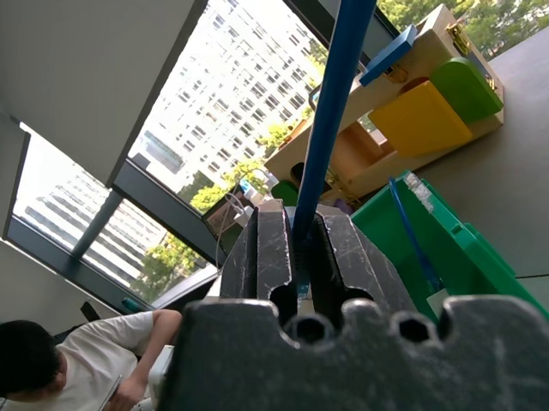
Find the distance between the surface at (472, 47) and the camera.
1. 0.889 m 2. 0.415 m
2
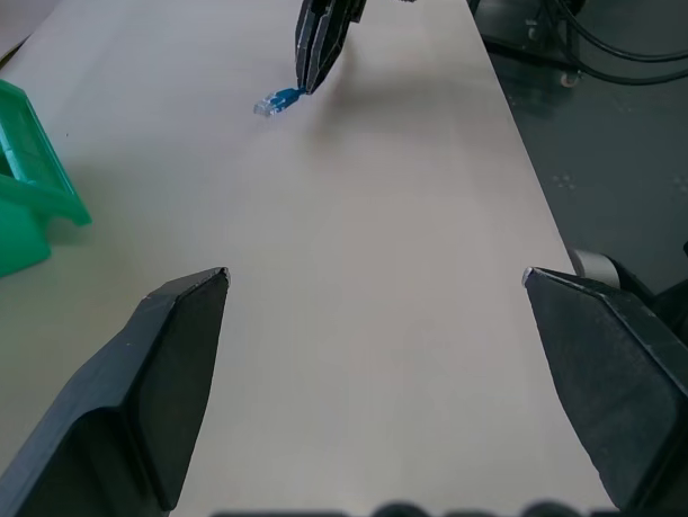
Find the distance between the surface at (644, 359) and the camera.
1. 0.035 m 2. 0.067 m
2
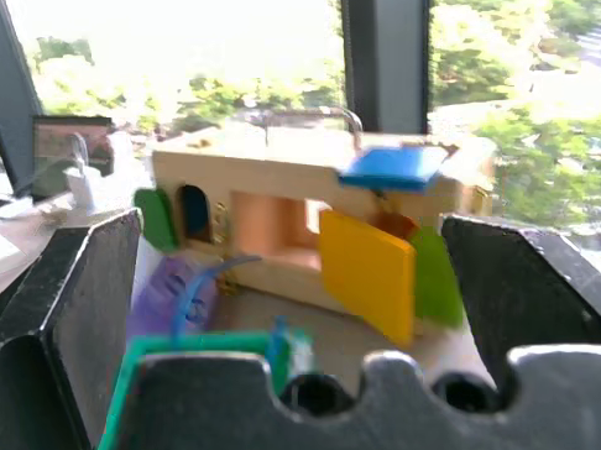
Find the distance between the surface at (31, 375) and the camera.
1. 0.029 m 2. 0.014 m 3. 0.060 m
3
